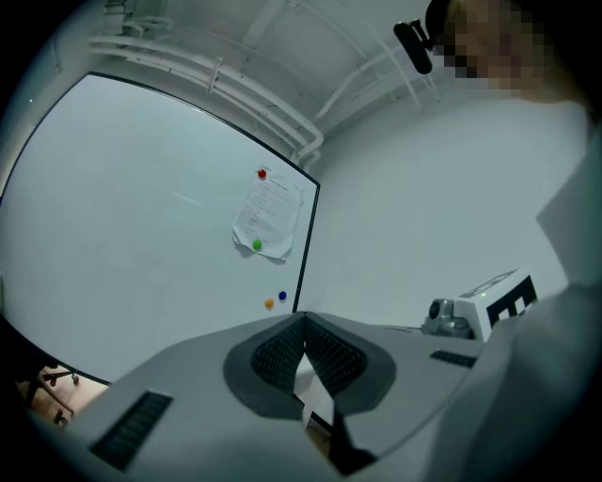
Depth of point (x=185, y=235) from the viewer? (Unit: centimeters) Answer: Roughly 30.0 cm from the viewpoint.
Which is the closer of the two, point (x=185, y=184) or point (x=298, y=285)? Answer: Point (x=185, y=184) sits closer.
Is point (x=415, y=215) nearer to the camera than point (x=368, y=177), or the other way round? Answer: Looks like point (x=415, y=215).
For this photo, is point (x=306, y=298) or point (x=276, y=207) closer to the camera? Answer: That would be point (x=276, y=207).
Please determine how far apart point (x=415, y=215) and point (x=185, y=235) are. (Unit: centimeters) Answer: They're about 128.3 cm apart.
